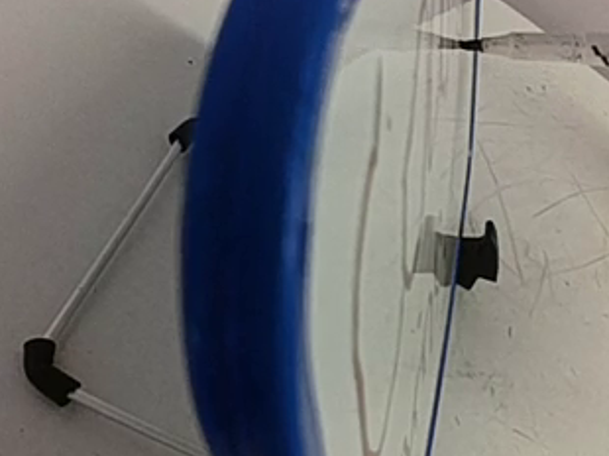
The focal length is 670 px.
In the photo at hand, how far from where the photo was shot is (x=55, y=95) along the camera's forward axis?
0.309m

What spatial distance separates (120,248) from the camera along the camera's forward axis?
27.0cm

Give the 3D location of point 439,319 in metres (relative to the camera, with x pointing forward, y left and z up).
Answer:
(0.310, -0.063, -0.043)

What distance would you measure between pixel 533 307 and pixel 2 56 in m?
0.313

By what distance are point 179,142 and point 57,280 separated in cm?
10.3

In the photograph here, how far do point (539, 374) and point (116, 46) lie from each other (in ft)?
0.936

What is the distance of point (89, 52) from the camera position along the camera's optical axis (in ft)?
1.113

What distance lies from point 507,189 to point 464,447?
19.7 centimetres

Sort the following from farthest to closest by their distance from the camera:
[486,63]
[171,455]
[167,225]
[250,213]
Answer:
[486,63] > [167,225] > [171,455] > [250,213]

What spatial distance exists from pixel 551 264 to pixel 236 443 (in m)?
0.372

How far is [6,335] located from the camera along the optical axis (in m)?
0.224

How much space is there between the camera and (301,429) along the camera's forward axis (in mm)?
46

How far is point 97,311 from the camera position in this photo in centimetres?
24.7

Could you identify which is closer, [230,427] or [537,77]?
[230,427]

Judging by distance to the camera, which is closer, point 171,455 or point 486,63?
point 171,455

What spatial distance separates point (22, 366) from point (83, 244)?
6.1cm

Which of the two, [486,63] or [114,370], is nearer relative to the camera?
[114,370]

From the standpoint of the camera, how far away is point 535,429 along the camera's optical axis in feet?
0.970

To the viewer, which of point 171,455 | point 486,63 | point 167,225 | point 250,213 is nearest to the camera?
point 250,213

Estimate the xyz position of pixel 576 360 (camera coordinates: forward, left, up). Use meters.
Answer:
(0.338, -0.148, -0.072)

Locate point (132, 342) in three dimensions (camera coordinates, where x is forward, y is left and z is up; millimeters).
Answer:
(244, 65, -43)

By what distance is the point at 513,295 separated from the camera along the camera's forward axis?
0.352 meters

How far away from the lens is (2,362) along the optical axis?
0.217 m
